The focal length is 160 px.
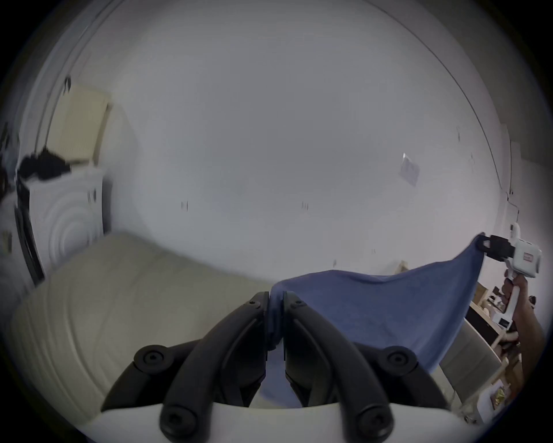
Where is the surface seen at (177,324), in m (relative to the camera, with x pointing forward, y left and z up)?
(0.477, 0.383, -0.398)

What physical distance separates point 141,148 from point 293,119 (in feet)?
2.983

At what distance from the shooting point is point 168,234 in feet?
2.763

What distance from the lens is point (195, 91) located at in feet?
2.118

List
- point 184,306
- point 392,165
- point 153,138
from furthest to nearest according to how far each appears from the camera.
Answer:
point 392,165 → point 153,138 → point 184,306

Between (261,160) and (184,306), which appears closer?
(184,306)

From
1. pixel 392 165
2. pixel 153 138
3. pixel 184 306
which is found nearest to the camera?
pixel 184 306

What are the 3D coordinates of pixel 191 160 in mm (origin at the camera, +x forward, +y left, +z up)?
(754, 448, 325)

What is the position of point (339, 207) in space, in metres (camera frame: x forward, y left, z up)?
(0.882, -0.356, 0.083)

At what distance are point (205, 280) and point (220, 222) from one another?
0.333 meters

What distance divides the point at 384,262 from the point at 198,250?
4.179 ft

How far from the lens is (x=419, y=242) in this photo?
1.001m

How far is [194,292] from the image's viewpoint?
2.263 feet

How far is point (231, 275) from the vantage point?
0.951 m

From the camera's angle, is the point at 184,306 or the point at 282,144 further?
the point at 282,144

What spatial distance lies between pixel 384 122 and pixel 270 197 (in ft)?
2.908

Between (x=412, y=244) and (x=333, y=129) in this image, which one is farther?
(x=412, y=244)

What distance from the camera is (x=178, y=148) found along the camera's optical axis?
2.387 ft

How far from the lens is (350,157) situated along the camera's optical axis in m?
0.814

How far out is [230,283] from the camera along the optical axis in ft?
2.856

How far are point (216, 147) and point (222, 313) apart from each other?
80.5cm

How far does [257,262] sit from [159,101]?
1.157 metres

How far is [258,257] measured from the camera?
3.006 ft
